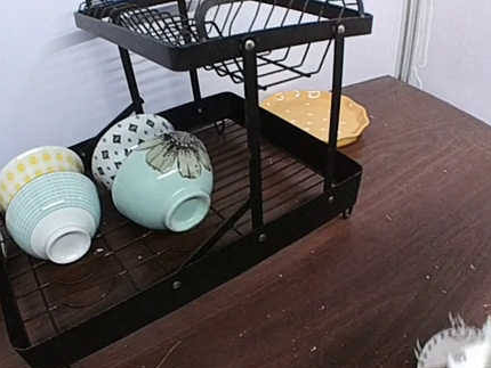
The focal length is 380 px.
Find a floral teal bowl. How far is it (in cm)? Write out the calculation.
Location: (164, 181)
Edge pixels: (157, 229), (168, 132)
Span in pixels = sqrt((168 - 157)^2 + (229 - 132)^2) = 98 px
Real span: about 10.1 cm
Depth = focal length * real span / span in pixels = 380 * 10.1 / 98 = 39.2 cm
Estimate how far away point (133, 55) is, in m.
0.503
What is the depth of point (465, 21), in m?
0.608
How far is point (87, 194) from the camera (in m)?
0.388
